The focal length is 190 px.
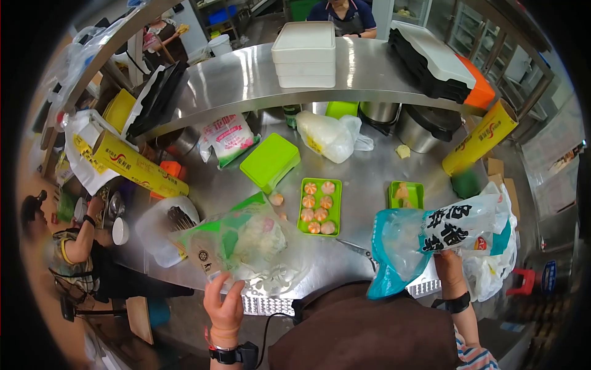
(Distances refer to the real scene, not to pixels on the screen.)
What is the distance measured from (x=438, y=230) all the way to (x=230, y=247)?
51.2 cm

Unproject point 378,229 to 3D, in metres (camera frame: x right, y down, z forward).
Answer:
(0.157, 0.072, 0.375)

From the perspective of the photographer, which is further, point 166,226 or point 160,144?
point 160,144

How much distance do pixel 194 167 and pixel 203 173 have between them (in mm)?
57

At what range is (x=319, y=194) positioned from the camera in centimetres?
57.6

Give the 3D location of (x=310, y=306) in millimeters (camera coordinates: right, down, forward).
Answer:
(15, 269, 407)

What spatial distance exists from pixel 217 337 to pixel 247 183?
48.5 centimetres

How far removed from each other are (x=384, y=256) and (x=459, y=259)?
0.543ft

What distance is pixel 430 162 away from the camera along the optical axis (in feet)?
1.955

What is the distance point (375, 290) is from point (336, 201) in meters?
0.304

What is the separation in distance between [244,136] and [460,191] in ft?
2.632

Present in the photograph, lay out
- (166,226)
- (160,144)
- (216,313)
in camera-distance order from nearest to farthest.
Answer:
(216,313) < (166,226) < (160,144)

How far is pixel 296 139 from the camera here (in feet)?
2.321

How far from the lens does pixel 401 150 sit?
0.594 meters

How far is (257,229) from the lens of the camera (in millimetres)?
556

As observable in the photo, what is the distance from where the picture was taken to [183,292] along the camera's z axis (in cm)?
119.4

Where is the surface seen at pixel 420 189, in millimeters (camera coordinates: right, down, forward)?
(374, -19, 529)

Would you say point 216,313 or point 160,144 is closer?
point 216,313

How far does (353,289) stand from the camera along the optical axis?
40.4 centimetres

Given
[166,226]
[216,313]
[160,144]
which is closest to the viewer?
[216,313]

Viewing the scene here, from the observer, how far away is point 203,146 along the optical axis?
0.635m

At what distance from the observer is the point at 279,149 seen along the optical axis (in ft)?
1.867
